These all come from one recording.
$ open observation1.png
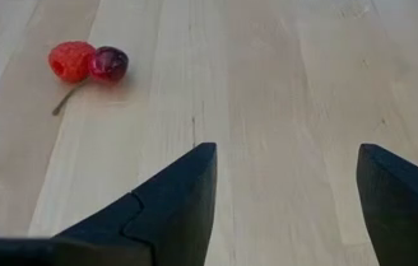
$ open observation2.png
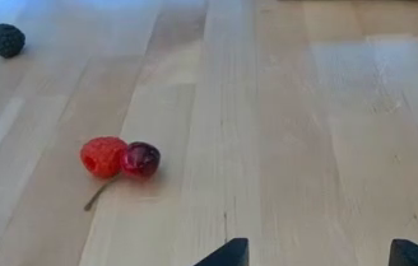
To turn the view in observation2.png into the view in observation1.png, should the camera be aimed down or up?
Down.
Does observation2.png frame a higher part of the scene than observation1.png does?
Yes.
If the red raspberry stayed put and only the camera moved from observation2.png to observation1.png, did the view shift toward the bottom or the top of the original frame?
The bottom.
